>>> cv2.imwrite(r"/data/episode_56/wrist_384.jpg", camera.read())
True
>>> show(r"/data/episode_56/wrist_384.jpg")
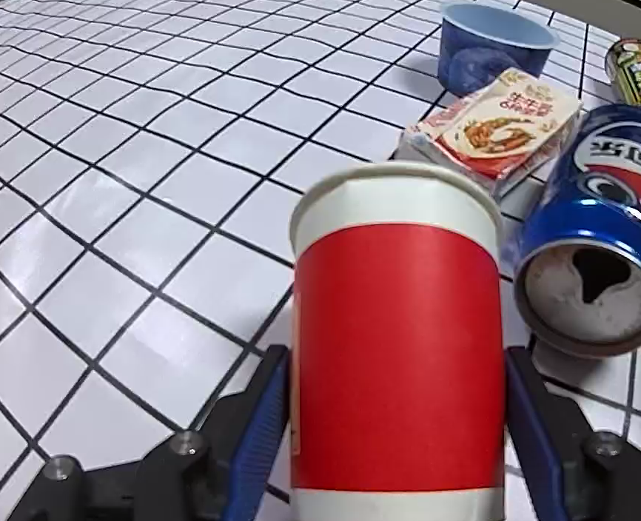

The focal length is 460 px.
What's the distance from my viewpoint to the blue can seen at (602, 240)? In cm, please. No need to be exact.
11cm

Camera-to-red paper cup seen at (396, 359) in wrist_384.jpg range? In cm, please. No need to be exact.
9cm

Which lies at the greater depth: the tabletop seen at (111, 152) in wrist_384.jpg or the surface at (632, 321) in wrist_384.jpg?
the tabletop seen at (111, 152) in wrist_384.jpg

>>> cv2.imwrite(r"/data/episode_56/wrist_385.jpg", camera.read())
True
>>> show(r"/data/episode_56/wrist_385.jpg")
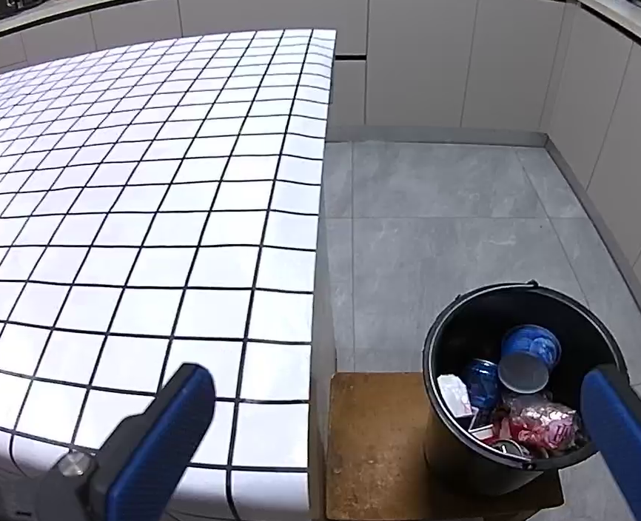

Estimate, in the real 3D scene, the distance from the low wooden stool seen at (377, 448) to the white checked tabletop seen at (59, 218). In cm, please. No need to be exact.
53cm

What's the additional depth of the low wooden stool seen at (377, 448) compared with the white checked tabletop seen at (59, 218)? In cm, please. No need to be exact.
29cm

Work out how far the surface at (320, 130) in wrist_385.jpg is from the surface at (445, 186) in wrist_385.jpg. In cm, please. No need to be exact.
144cm

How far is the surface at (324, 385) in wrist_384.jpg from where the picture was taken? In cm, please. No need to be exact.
9cm

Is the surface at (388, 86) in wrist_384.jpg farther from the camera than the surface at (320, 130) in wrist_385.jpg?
no

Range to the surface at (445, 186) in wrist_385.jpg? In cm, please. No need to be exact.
177cm

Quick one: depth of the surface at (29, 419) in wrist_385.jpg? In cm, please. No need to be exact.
22cm

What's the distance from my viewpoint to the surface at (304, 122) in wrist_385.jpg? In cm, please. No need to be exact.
44cm

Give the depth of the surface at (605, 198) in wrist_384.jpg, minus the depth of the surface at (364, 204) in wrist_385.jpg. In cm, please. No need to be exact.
-160cm

